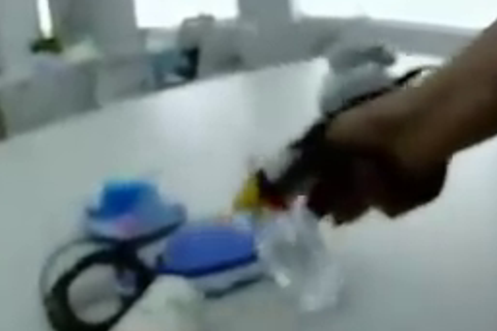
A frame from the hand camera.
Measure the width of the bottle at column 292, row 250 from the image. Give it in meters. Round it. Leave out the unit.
0.05
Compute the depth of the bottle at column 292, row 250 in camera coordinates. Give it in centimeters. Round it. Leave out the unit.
36
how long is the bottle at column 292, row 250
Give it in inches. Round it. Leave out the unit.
4
